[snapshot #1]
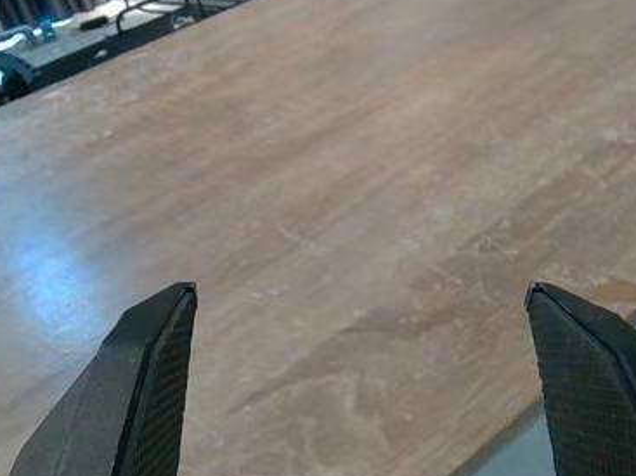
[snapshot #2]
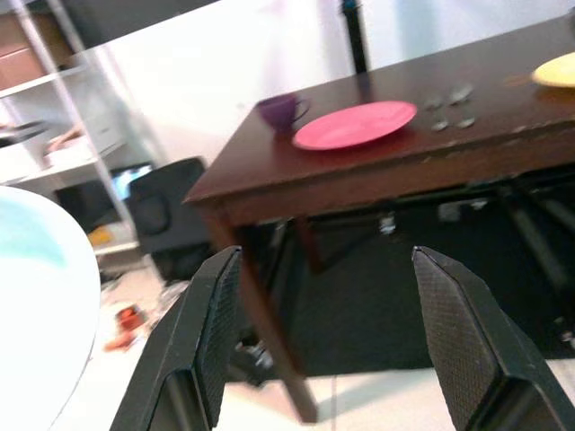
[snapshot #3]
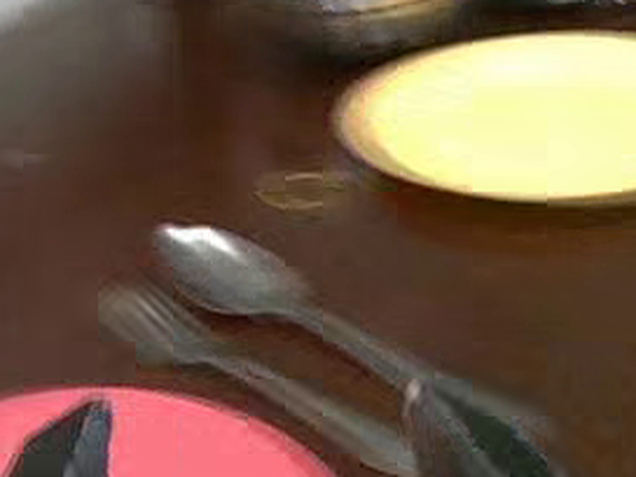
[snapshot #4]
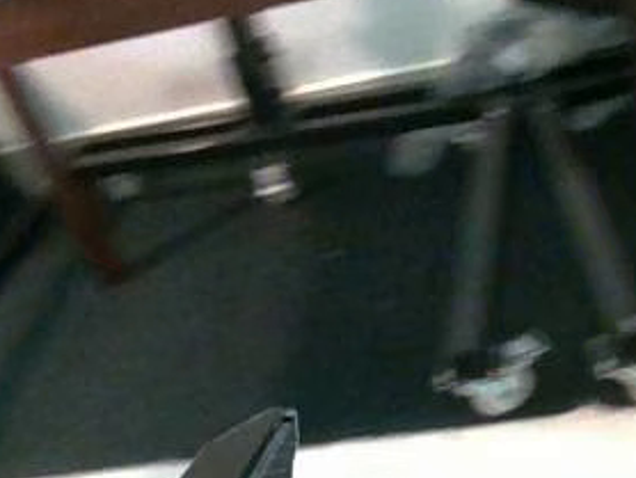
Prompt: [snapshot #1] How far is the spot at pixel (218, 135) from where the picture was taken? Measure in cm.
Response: Roughly 51.7 cm.

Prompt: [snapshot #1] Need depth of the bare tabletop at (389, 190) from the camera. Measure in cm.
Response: Roughly 38.4 cm.

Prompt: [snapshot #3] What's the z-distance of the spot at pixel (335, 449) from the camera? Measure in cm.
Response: Roughly 34.0 cm.

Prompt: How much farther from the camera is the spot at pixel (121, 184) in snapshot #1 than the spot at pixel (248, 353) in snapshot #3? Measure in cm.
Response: 8.0 cm.

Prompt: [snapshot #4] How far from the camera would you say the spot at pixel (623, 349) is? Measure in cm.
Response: Roughly 98.3 cm.

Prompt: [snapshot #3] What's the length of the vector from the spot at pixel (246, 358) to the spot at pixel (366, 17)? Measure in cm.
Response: Roughly 34.1 cm.

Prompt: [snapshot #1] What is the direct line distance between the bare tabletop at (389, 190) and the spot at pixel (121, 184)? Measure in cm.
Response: Roughly 19.9 cm.

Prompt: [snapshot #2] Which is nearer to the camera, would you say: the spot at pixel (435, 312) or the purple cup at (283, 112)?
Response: The spot at pixel (435, 312).

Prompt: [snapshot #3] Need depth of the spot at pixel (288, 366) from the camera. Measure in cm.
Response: Roughly 39.1 cm.

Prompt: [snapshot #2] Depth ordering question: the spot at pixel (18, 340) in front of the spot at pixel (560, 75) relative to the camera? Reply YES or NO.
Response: YES.

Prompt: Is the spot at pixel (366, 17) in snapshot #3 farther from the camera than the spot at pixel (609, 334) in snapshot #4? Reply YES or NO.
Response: NO.

